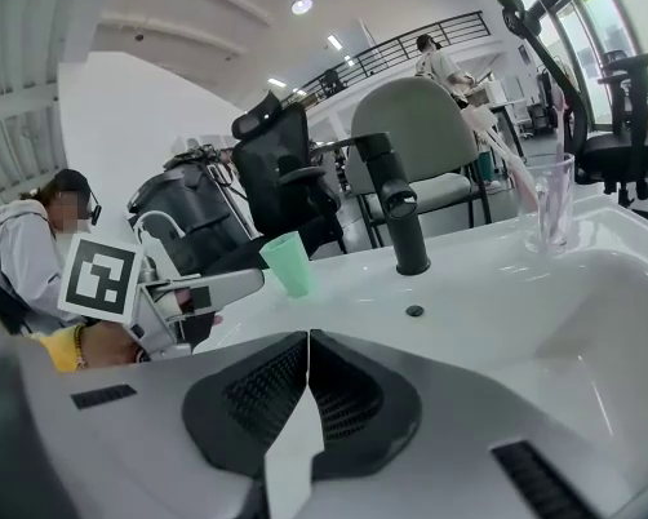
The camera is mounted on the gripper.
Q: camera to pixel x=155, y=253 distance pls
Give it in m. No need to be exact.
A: 0.58 meters
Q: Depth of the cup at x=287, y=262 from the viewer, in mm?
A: 289 millimeters
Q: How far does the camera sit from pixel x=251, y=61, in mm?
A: 3266 millimeters
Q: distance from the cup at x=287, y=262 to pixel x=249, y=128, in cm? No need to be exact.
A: 99 centimeters
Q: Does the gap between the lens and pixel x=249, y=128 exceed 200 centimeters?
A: no
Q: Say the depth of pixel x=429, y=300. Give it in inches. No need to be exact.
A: 8 inches
